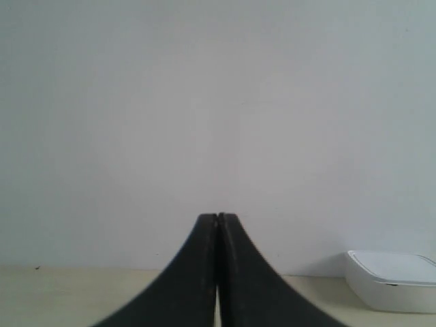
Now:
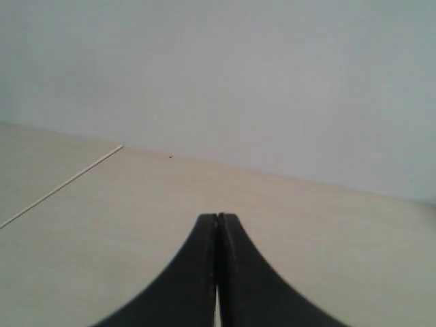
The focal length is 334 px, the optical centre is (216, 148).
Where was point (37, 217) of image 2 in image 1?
out of view
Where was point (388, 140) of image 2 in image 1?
[251, 222]
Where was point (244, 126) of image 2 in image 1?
[120, 224]
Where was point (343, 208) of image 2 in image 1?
hidden
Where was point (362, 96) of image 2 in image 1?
[223, 186]
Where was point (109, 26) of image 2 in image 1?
out of view
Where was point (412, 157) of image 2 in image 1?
[273, 234]
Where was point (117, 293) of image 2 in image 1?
out of view
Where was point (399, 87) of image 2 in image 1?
[251, 176]
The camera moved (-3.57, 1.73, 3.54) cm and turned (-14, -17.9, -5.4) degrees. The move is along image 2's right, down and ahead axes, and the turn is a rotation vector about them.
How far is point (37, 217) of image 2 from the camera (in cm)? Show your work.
Same point in image 1: out of view, so can't triangulate
Depth by eye ≈ 48.5 cm
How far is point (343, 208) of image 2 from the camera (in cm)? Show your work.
Same point in image 1: hidden, so can't triangulate
Depth by eye ≈ 58.9 cm
